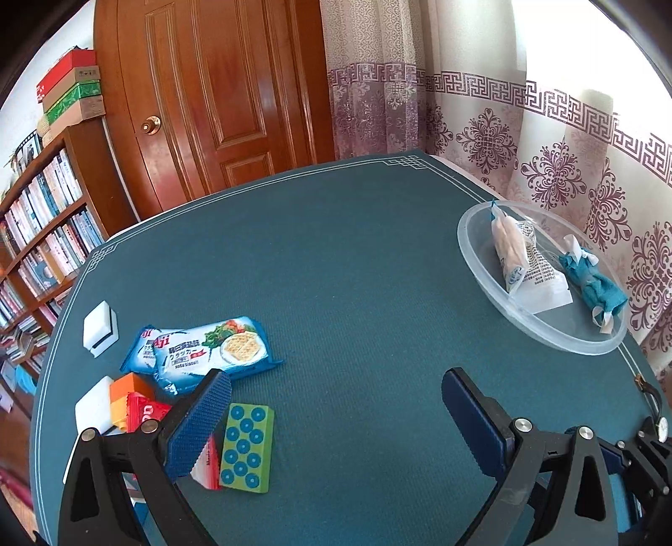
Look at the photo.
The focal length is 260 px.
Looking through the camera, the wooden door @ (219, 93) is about 61.2 centimeters away.
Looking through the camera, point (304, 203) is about 35.9 centimeters away.
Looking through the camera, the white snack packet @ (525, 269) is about 18.0 centimeters away.
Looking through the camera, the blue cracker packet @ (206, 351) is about 15.8 centimeters away.
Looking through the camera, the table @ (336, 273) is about 25.4 centimeters away.
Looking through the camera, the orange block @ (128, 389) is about 14.4 centimeters away.
